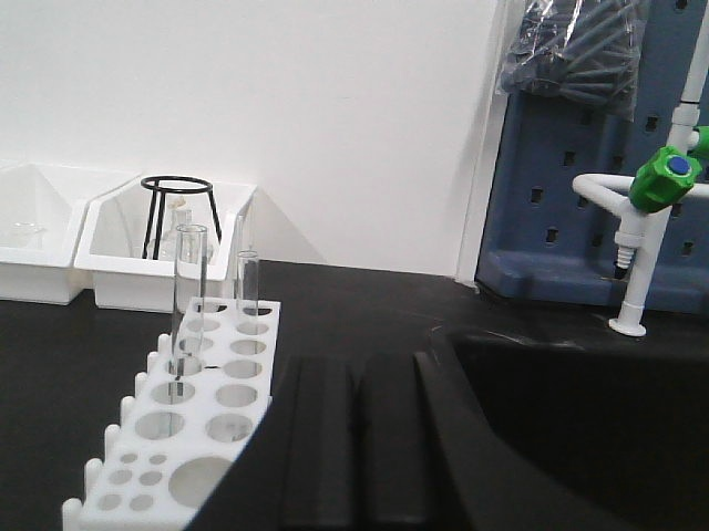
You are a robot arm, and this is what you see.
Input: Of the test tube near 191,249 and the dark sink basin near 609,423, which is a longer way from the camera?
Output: It's the dark sink basin.
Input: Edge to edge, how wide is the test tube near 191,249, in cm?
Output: Looks like 1.7 cm.
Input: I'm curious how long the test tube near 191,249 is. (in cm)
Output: Somewhere around 8.8 cm.
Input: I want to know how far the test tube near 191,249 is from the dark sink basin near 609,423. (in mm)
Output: 582 mm
